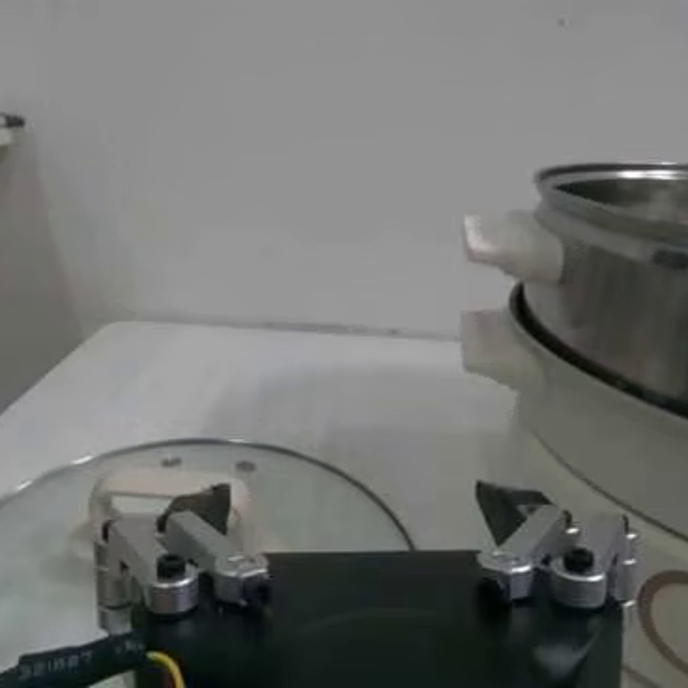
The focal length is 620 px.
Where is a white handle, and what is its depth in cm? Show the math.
Position in the image: (511, 243)
Edge pixels: (464, 247), (561, 247)
Span in pixels = 561 - 464 = 97 px
Real span ≈ 4.5 cm
Depth = focal length × real span / span in pixels = 620 × 4.5 / 97 = 28.8 cm
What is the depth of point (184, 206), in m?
0.67
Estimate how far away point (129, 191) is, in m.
0.67
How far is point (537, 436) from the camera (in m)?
0.33
